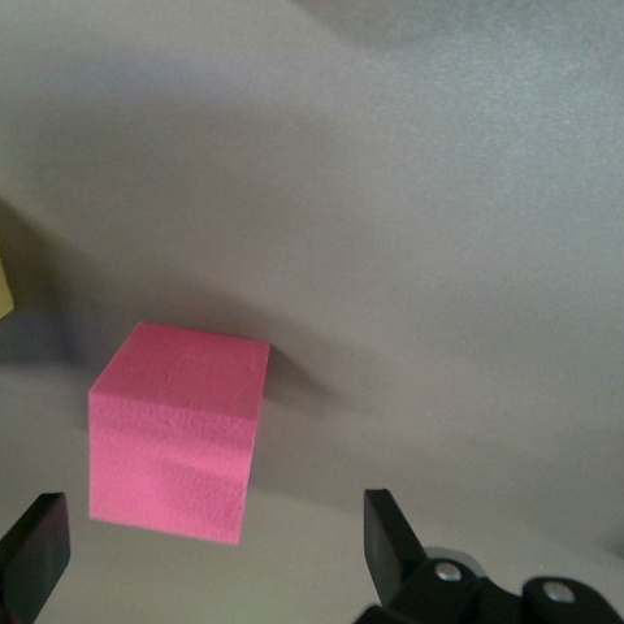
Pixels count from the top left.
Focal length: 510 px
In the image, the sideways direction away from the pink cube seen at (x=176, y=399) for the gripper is right.
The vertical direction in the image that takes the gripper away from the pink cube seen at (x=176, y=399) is down.
